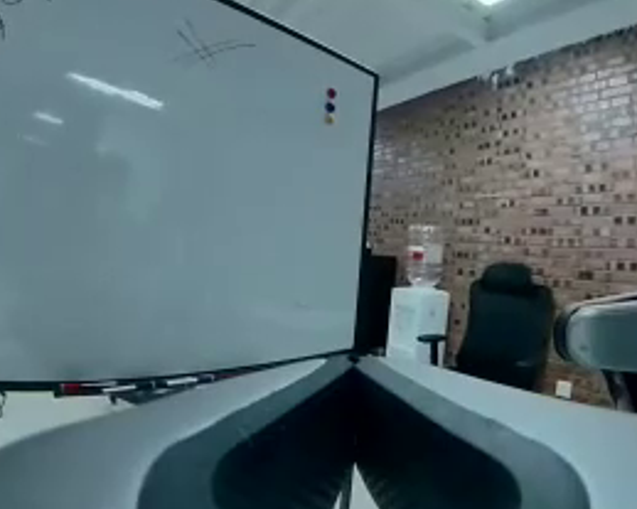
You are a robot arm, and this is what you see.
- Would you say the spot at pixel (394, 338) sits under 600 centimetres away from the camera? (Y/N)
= Y
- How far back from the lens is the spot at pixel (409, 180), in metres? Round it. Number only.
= 3.06
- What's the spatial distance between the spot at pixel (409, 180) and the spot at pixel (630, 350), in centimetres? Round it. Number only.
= 308
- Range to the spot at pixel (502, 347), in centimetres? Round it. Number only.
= 207
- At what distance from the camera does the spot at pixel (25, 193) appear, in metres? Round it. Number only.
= 0.58
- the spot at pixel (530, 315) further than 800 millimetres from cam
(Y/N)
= Y
